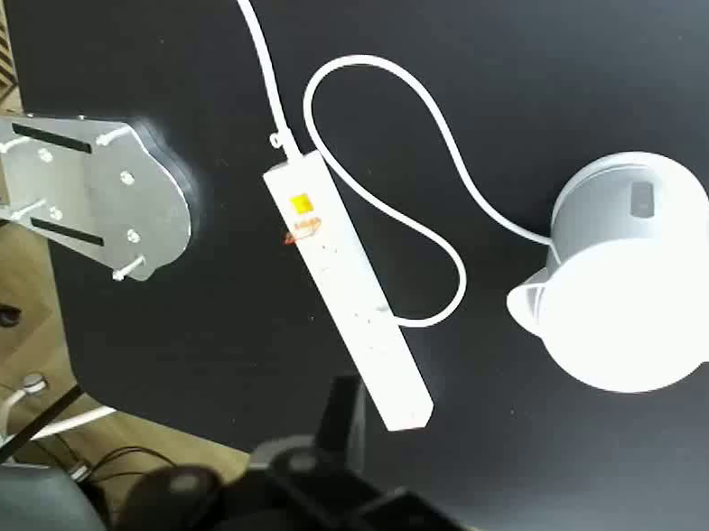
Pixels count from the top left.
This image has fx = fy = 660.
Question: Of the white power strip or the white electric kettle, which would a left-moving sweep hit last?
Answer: the white power strip

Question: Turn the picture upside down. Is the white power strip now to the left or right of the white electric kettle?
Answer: right

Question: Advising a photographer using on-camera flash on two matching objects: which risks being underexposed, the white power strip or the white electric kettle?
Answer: the white power strip

